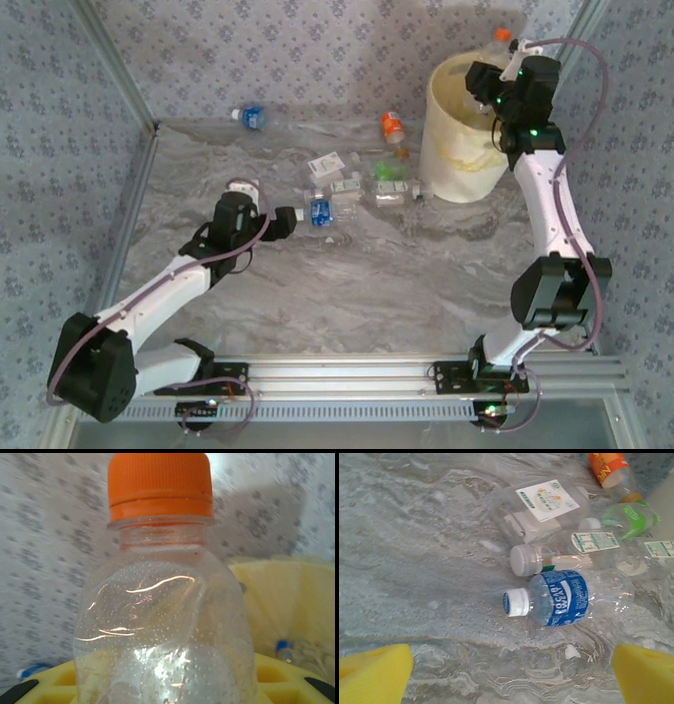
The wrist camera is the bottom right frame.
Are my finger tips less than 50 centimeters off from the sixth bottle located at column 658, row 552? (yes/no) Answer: yes
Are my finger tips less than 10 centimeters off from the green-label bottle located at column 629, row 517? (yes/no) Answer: no
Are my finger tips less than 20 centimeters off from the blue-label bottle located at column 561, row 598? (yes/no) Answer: yes
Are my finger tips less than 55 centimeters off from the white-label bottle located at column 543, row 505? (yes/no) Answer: yes
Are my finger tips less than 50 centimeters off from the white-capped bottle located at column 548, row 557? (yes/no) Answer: yes
